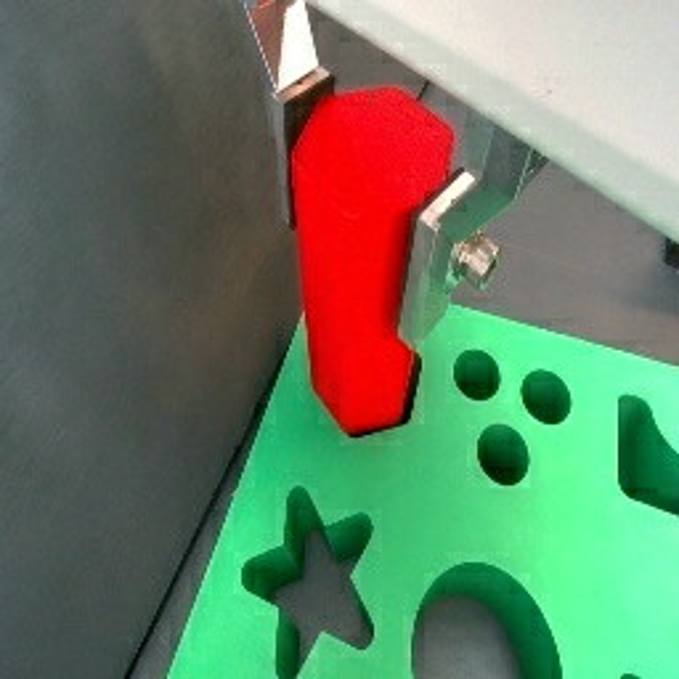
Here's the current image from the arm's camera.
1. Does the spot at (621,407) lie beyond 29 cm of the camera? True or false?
False.
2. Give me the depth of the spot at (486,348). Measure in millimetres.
207 mm, roughly.
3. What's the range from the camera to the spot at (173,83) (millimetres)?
241 mm from the camera.
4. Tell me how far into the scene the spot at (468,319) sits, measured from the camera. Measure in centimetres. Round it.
22 cm from the camera.
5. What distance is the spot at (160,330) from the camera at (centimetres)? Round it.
Somewhere near 22 cm.
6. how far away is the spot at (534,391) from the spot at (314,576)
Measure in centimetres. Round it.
It comes to 13 cm.
